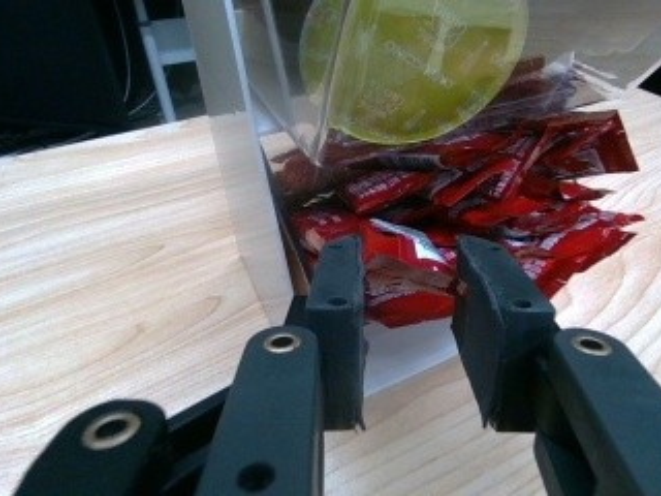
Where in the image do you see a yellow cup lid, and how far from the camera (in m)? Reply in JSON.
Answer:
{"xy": [414, 63], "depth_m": 0.105}

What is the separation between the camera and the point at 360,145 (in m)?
0.125

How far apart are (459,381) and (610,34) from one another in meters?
0.160

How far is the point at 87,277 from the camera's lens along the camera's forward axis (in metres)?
0.280

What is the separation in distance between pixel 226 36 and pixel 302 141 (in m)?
0.044

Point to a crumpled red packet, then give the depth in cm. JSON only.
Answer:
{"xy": [403, 282], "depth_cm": 11.1}

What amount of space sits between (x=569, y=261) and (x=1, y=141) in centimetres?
195.1

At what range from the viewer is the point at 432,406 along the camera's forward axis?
0.681ft

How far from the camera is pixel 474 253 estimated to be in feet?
0.313

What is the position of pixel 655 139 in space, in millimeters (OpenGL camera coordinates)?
(302, 101, -391)

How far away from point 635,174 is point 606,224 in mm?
246

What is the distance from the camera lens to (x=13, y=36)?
133.0 centimetres

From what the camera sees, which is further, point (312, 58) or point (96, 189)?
point (96, 189)

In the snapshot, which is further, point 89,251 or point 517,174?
point 89,251

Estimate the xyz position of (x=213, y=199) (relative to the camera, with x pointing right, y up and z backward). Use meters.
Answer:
(-0.085, 0.036, -0.338)

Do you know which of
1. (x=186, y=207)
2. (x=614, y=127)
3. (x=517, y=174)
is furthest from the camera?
(x=186, y=207)

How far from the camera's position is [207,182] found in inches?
13.93

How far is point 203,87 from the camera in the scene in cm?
21.4

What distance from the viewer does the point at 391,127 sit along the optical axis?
122 mm
